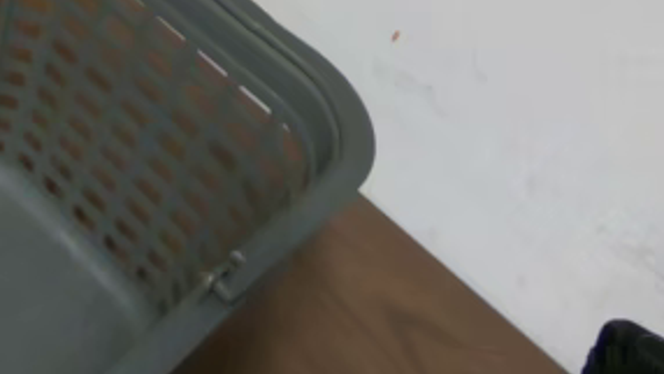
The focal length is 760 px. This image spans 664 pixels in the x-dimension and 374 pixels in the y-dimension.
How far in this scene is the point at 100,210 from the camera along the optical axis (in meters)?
0.552

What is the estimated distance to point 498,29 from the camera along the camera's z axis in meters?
0.638

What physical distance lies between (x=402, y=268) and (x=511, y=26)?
10.20 inches

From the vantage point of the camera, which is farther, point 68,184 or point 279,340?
point 279,340

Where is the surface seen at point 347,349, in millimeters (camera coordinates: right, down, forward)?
(9, 136, 670)

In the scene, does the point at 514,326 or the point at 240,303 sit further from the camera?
the point at 514,326

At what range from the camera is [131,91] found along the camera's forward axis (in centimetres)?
46.6

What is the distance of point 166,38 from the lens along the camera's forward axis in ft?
1.411

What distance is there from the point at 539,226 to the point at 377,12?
0.239 m

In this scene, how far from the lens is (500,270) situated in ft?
2.498

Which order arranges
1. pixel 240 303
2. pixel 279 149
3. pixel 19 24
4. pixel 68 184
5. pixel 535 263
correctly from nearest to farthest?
pixel 240 303 < pixel 279 149 < pixel 19 24 < pixel 68 184 < pixel 535 263

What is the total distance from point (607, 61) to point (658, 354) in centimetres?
56.0

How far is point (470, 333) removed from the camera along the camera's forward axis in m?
0.748

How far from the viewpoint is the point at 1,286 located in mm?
516

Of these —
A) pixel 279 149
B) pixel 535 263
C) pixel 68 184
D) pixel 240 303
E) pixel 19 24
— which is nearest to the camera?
pixel 240 303

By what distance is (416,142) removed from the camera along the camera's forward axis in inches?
28.90

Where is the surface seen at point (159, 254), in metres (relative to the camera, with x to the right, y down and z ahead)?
(-0.123, 0.047, 0.528)

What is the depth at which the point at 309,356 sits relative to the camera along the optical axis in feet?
2.122

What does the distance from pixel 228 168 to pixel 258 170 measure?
0.024m

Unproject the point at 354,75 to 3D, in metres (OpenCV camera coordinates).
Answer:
(0.019, -0.108, 0.729)

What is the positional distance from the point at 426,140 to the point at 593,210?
0.152 m

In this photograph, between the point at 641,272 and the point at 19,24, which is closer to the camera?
the point at 19,24

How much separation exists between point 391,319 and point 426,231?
0.110 m
